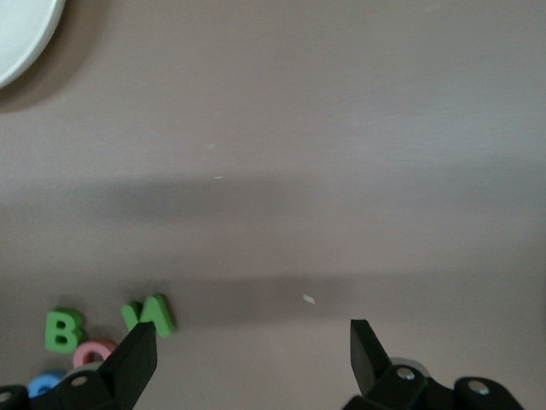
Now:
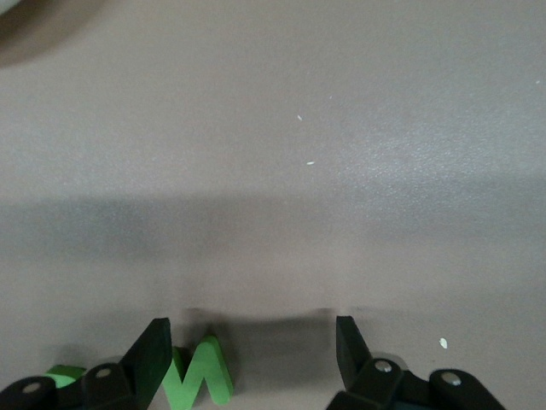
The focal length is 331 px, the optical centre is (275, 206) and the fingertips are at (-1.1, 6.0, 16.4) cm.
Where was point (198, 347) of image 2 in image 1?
[148, 301]
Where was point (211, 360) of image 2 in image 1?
[157, 309]
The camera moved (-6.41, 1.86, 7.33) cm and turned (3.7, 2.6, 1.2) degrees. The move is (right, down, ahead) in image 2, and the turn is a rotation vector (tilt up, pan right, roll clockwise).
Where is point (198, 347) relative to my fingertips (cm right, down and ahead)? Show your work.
In image 1: (148, 301)
Lens distortion: small
Corrected for the turn = (148, 301) rotated by (-3.7, -2.6, -1.2) degrees = (130, 330)
Disparity in x = 130 − 198 = -68 px
Pixels from centre = 130 − 275 = -145 px
Depth = (focal length × move right − pixels from centre × move ahead) / disparity = (331 × (-6.41) − (-145) × 7.33) / (-68) = (-2121.71 − (-1062.85)) / (-68) = -1058.86 / (-68) = 15.6 cm
Right of the camera = (x − centre x) × depth / focal length = (198 − 275) × 15.6 / 331 = -3.6 cm
Down from the camera = (y − centre y) × depth / focal length = (347 − 206) × 15.6 / 331 = 6.6 cm
Offset = (right, down, depth) − fingertips = (-3.6, 6.6, 15.6) − (-1.1, 6.0, 16.4) = (-2.5, 0.6, -0.8) cm
Would closing now pinch that exact spot? maybe
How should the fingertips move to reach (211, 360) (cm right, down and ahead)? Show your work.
In image 1: (157, 309)
Lens distortion: small
Corrected for the turn = (157, 309) rotated by (-3.7, -2.6, -1.2) degrees = (139, 338)
Disparity in x = 139 − 211 = -72 px
Pixels from centre = 139 − 275 = -136 px
Depth = (focal length × move right − pixels from centre × move ahead) / disparity = (331 × (-6.41) − (-136) × 7.33) / (-72) = (-2121.71 − (-996.88)) / (-72) = -1124.83 / (-72) = 15.6 cm
Right of the camera = (x − centre x) × depth / focal length = (211 − 275) × 15.6 / 331 = -3.0 cm
Down from the camera = (y − centre y) × depth / focal length = (360 − 206) × 15.6 / 331 = 7.3 cm
Offset = (right, down, depth) − fingertips = (-3.0, 7.3, 15.6) − (-1.1, 6.0, 16.4) = (-1.9, 1.3, -0.8) cm
Would closing now pinch that exact spot? maybe
